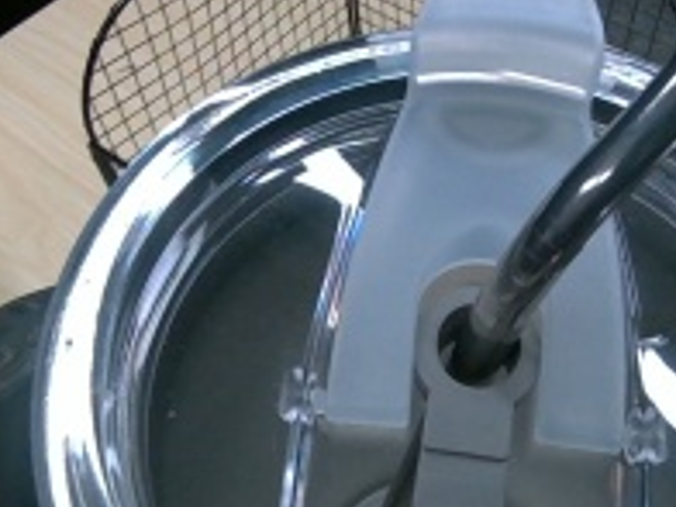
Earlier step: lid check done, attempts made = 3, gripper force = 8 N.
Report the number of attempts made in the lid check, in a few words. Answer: 3 attempts
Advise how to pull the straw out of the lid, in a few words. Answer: Grip it and pull along its length.
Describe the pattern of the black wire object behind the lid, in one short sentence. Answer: It has a criss-cross grid of thin black wires.
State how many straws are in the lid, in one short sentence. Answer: There is one straw in the lid.
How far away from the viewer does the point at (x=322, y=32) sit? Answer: The distance from the camera to the point at (x=322, y=32) is 56.8cm.
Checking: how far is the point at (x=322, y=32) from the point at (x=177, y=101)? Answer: The point at (x=177, y=101) lies at a distance from the point at (x=322, y=32) of about 12.0cm.
